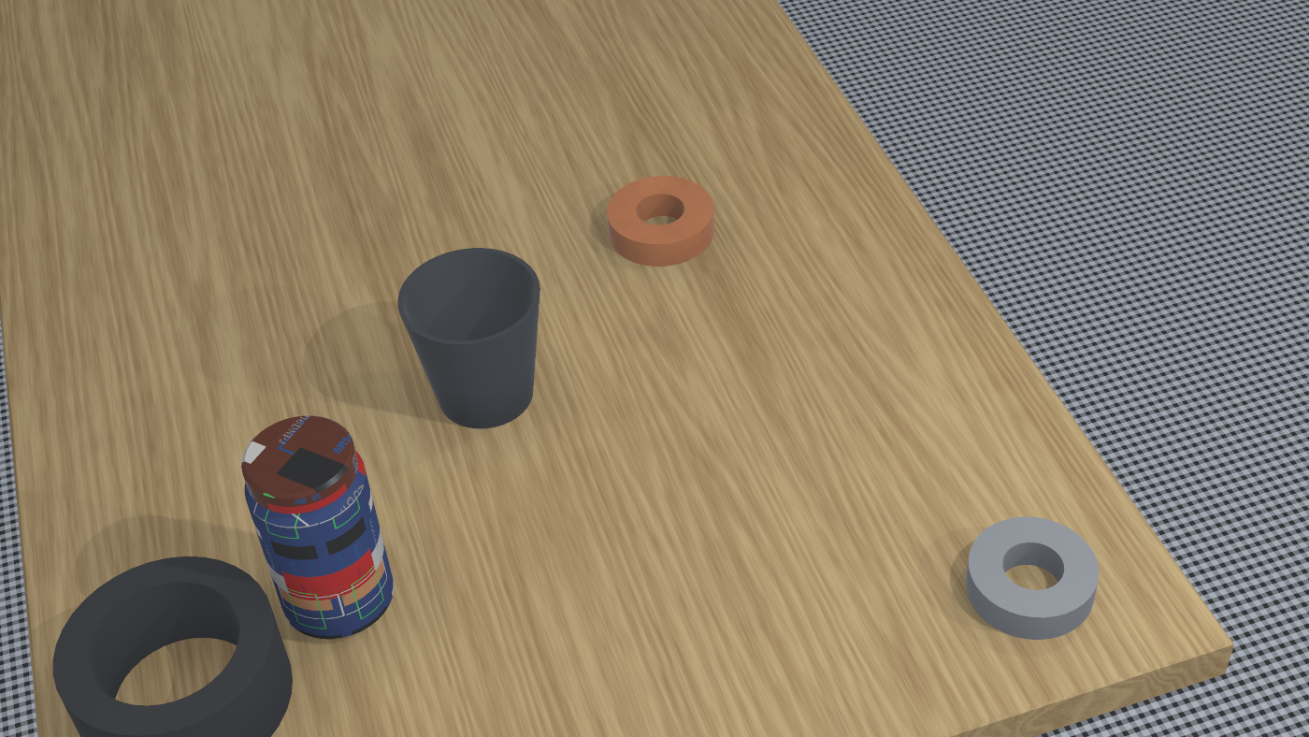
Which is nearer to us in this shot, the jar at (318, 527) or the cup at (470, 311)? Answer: The jar.
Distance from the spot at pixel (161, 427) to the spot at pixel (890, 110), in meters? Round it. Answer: 1.83 metres.
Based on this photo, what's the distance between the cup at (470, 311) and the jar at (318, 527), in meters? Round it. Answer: 0.23 metres.
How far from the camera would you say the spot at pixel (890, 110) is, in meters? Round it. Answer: 2.70 metres.
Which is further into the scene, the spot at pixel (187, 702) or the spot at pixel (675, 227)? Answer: The spot at pixel (675, 227).
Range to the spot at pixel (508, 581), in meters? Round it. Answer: 0.95 metres.
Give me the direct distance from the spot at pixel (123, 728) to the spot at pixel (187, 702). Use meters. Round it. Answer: 0.03 metres.
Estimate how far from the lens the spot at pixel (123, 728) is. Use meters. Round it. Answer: 0.84 metres.
